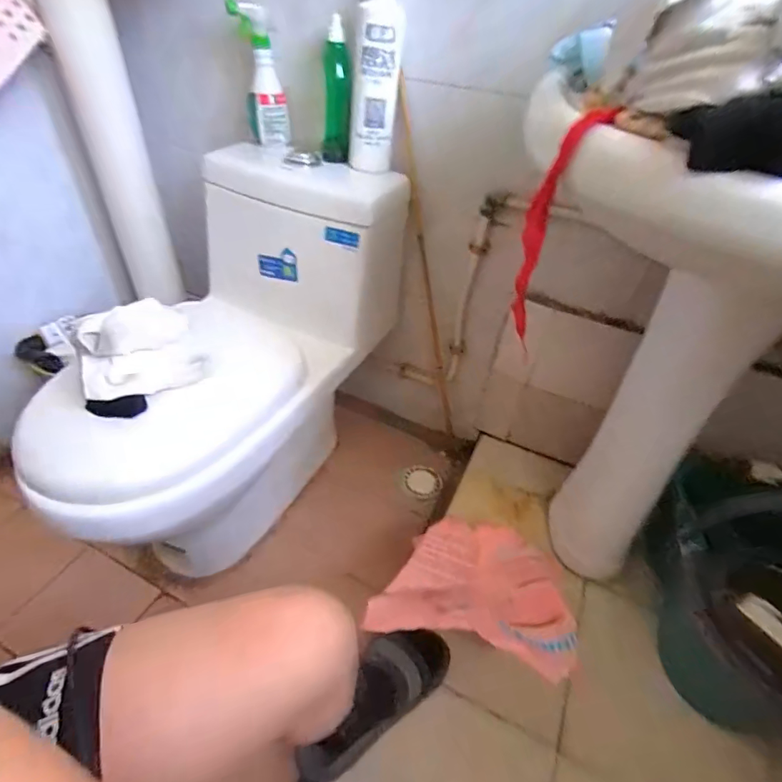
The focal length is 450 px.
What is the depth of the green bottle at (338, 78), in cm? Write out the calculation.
Edge pixels: (337, 13), (336, 162)
Real size ~ 26.2 cm
Size in pixels = sqrt((337 - 336)**2 + (162 - 13)**2) = 149 px
Depth = focal length * real size / size in pixels = 450 * 26.2 / 149 = 79.1 cm
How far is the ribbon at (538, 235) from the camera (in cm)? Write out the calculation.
Edge pixels: (611, 107), (516, 333)
Real size ~ 23.8 cm
Size in pixels = sqrt((611 - 516)**2 + (333 - 107)**2) = 245 px
Depth = focal length * real size / size in pixels = 450 * 23.8 / 245 = 43.7 cm
